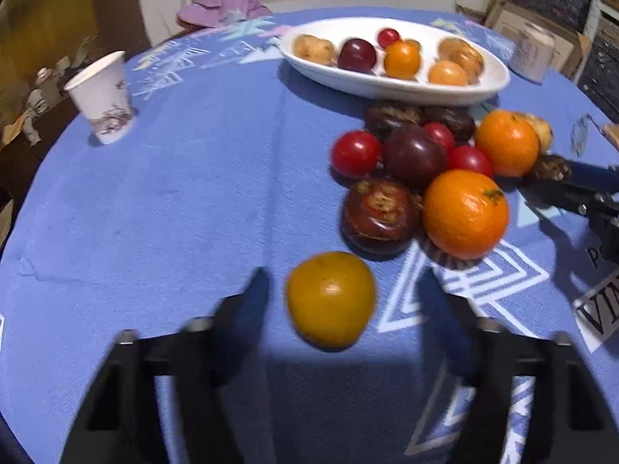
So to get the yellow-orange tomato seen at column 403, row 58 to the dark reddish-brown fruit seen at column 381, row 217, are we moving it closer to the camera or farther from the camera?
1. farther
2. closer
-> 2.
Is the dark reddish-brown fruit seen at column 381, row 217 more than 71 millimeters wide from edge to edge?
1. No
2. Yes
-> 1.
The yellow-orange tomato seen at column 403, row 58 doesn't move, so does the white oval plate seen at column 337, row 30 have to travel farther from the camera or closer to the camera to get to it?
1. farther
2. closer
-> 2.
